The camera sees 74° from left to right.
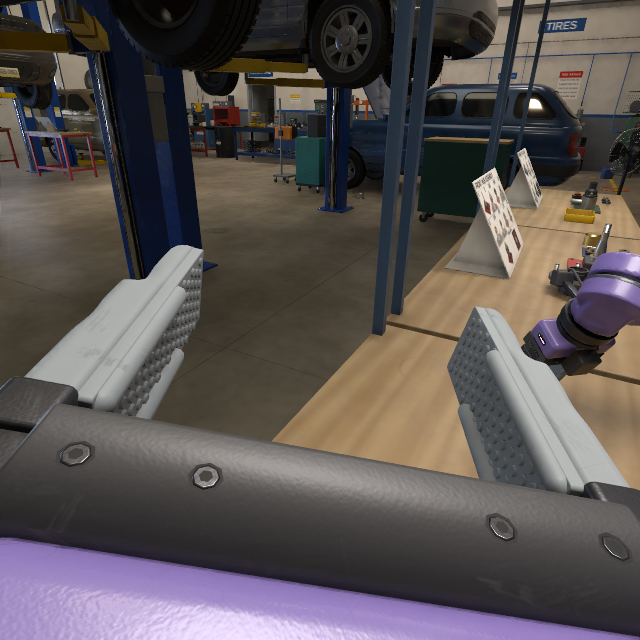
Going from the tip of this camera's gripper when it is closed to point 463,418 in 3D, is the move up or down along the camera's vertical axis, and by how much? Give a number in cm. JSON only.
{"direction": "down", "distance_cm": 3.4}

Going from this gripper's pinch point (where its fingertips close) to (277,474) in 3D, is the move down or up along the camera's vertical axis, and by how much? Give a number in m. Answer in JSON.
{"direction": "down", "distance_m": 0.026}

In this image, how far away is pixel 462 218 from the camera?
19.156 feet

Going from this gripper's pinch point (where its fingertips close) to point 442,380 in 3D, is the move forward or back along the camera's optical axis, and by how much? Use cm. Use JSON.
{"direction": "forward", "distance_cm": 62.4}

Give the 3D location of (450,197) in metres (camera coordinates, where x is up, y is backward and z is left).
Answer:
(1.516, -5.249, -1.615)

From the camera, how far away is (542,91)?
6.051 metres

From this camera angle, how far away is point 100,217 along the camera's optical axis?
5602 mm

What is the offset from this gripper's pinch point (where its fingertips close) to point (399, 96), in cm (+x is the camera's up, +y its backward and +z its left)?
(37.9, -57.1, -13.1)

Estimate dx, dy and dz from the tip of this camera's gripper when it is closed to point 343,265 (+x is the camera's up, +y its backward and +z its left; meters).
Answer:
(0.509, -3.836, -0.216)

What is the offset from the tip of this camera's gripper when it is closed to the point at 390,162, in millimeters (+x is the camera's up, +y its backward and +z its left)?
(284, -621, -124)

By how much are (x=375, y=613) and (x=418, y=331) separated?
3.112ft

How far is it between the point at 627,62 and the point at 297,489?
44.434 ft

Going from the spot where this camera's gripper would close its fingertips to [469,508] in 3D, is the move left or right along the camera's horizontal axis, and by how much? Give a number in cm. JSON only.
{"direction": "right", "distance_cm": 1.8}

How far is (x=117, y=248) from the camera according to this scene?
14.357ft

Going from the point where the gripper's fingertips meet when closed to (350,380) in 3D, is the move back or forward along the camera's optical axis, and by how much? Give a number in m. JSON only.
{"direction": "forward", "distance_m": 0.620}

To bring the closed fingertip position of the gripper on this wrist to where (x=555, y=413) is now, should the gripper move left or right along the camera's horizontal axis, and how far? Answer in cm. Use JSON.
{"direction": "right", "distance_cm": 5.3}

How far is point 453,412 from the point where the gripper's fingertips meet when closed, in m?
0.602

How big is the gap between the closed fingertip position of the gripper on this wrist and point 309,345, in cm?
247.3

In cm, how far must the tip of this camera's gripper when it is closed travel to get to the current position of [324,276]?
358.4

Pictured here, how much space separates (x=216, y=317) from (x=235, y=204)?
398.6cm
